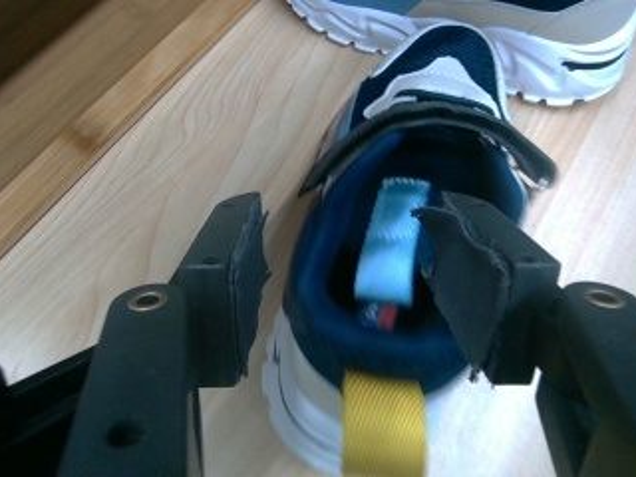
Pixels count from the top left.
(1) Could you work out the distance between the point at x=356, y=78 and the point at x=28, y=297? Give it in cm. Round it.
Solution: Approximately 22 centimeters
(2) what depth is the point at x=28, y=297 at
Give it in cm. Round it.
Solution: Approximately 21 centimeters
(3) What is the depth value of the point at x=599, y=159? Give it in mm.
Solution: Approximately 251 millimeters
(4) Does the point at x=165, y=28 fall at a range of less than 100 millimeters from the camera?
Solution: No
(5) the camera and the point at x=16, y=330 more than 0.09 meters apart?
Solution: Yes
